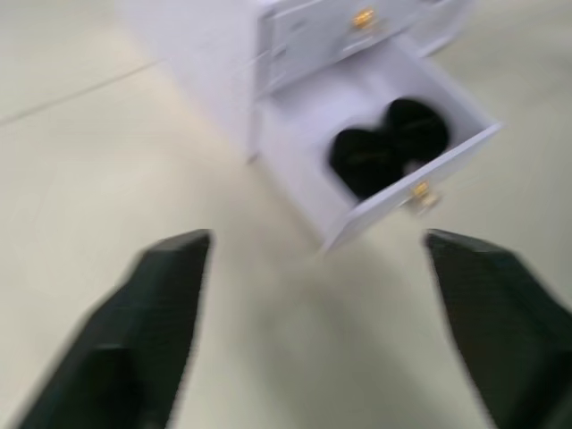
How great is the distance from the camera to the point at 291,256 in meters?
0.241

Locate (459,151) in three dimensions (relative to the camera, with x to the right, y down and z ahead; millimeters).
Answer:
(118, -42, 238)

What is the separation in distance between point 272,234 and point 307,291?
4.8cm

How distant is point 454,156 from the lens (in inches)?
9.32

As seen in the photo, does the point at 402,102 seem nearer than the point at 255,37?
No

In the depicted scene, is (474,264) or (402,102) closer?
(474,264)

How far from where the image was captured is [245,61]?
8.18 inches

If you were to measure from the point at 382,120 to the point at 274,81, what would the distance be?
9.1cm

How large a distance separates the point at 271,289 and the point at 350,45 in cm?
17.9

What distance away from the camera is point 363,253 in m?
0.247

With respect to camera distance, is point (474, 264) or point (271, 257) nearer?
point (474, 264)

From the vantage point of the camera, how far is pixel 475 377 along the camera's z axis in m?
0.077

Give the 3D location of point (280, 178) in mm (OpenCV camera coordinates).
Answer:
(-5, -27, 266)

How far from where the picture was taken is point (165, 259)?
74 mm

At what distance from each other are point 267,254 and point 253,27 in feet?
0.452

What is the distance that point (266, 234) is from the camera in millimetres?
248

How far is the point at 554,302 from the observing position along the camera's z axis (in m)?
0.062

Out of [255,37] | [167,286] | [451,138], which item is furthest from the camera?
[451,138]

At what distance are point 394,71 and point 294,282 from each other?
0.198m

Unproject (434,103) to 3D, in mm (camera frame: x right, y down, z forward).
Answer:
(120, -89, 283)

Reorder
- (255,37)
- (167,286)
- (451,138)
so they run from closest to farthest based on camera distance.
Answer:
1. (167,286)
2. (255,37)
3. (451,138)

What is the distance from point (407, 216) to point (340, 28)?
142mm

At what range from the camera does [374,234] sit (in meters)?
0.256
